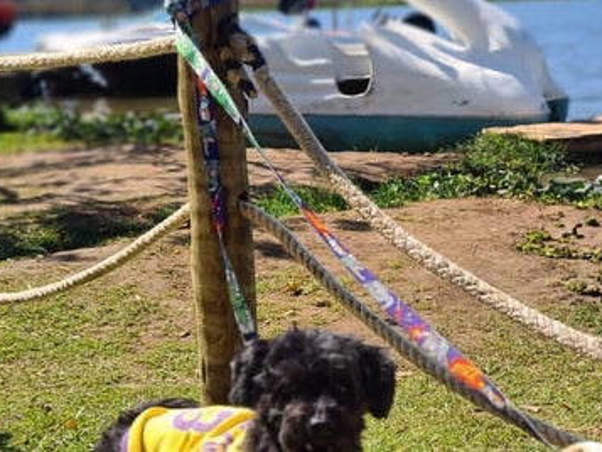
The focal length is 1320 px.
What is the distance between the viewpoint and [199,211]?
161 inches

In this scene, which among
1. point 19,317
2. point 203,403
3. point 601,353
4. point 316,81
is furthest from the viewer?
point 316,81

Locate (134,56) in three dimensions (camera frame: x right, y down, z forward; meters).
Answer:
(-0.52, -0.53, 4.20)

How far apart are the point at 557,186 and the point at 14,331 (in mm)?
4191

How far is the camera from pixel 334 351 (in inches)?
133

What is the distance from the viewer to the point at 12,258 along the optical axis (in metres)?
8.41

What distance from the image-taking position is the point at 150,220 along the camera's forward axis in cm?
928

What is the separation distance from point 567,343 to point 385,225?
2.17 feet

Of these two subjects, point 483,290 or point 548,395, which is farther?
point 548,395

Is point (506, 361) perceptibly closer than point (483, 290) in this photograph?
No

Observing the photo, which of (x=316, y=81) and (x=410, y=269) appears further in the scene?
(x=316, y=81)

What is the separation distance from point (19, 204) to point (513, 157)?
4.05m

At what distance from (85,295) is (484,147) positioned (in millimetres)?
3647

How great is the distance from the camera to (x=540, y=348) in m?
6.06

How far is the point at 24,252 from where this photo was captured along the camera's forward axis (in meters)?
8.56

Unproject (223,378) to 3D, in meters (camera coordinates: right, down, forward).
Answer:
(-0.25, 0.49, 4.22)

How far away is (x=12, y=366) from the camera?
244 inches

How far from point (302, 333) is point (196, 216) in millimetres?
769

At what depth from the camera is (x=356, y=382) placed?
3386 millimetres

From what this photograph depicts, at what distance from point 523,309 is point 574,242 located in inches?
185

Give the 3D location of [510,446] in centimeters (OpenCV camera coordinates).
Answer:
(77, 81, 482)

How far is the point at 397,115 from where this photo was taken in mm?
10667

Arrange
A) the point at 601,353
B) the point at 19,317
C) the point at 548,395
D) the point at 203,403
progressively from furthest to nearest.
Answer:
1. the point at 19,317
2. the point at 548,395
3. the point at 203,403
4. the point at 601,353
